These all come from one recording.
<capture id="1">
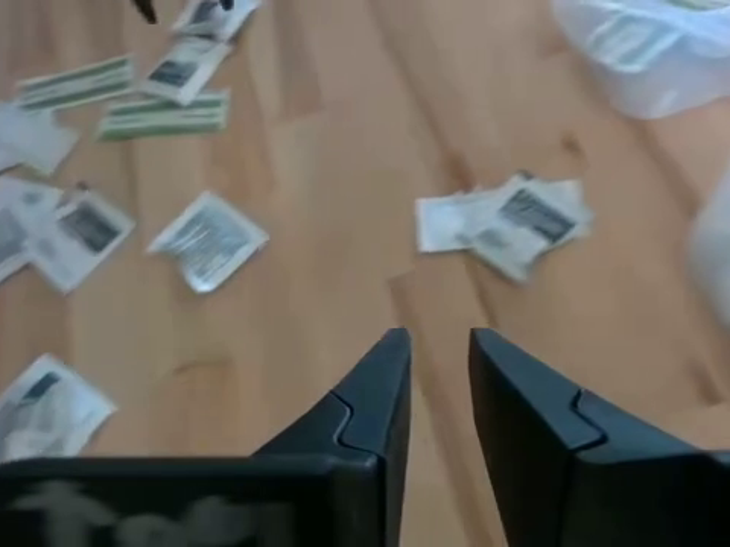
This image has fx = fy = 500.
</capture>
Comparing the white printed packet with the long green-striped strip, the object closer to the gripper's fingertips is the white printed packet.
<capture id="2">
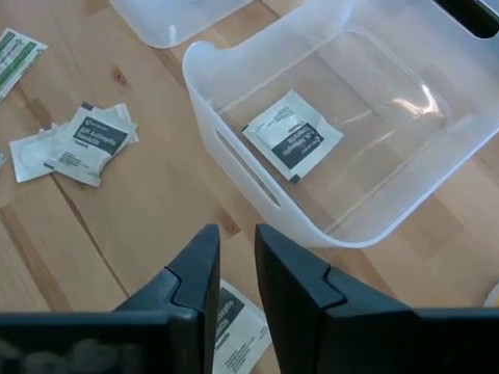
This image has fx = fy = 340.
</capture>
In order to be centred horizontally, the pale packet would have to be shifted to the right.
